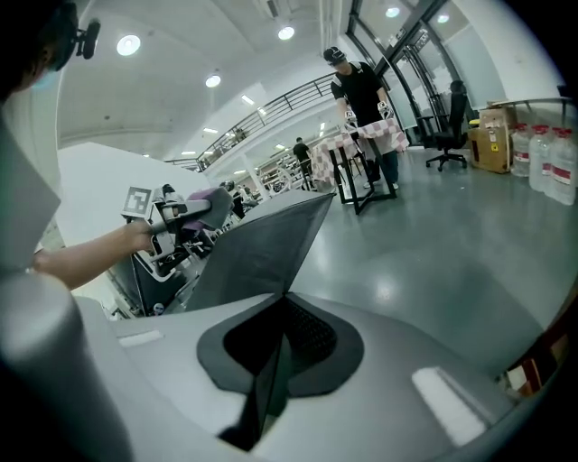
Pixel [206, 126] further away than pixel [189, 115]? Yes.
How far does pixel [319, 155] lie from the point of view of this shot? I need it in m. ~1.18 m.
Depth estimate for pixel [260, 112], please. I need it in m. ~4.55 m.
How far is pixel [206, 126] to pixel [350, 233]? I need it in m. ~8.34 m.
Using depth, how far is pixel [189, 115] from pixel [319, 155]? I need it in m. ~7.15 m.
Tell me how far into the scene pixel [350, 233] sits, measured from the camera. I need it in m. ~1.09 m.
Which lies at a shorter distance from the camera: pixel [375, 189] or pixel [180, 169]? Pixel [375, 189].
Estimate, in the real 3D scene, the distance from pixel [260, 112] to pixel [375, 189]. I need it in m. ~5.53 m.
